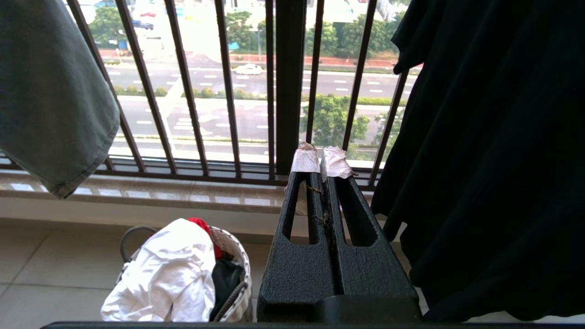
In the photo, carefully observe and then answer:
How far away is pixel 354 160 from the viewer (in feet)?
4.10
